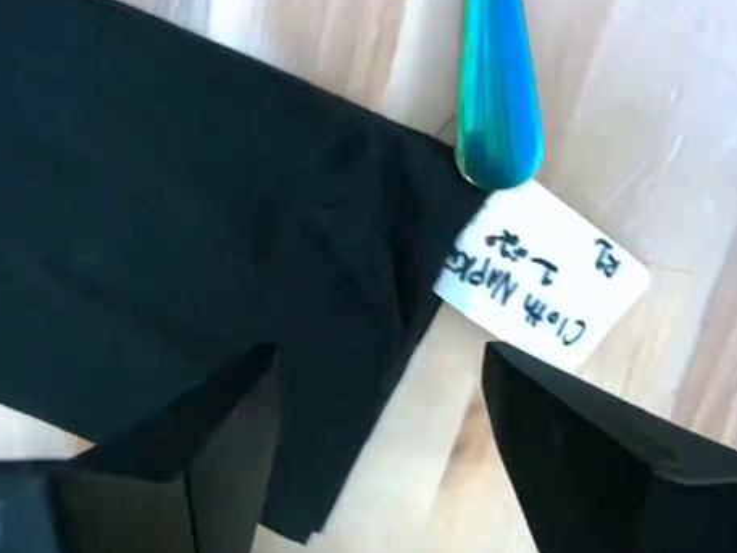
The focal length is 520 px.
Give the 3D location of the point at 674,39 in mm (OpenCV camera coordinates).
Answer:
(74, -57, 129)

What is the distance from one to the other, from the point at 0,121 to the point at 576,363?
16.9 cm

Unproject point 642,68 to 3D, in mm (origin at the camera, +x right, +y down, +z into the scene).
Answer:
(67, -51, 131)

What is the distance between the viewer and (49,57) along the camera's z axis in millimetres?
122

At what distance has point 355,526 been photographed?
177mm

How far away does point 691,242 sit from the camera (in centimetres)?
14.5

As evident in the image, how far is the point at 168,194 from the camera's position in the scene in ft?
0.439

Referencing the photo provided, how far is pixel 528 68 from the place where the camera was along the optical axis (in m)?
0.123

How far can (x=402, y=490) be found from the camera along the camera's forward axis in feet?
0.566

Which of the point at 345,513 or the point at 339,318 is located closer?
the point at 339,318

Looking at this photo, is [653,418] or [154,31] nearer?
[653,418]

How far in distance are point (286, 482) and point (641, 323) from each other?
0.118 m

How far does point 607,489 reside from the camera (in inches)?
2.67

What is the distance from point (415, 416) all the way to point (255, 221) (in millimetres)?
77

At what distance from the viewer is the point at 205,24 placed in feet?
0.422

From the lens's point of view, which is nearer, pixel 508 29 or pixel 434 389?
pixel 508 29

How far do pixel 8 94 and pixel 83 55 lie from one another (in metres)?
0.022

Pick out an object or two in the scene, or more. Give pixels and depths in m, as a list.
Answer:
- black cloth napkin [95, 223]: 0.137 m
- white tag [541, 282]: 0.147 m
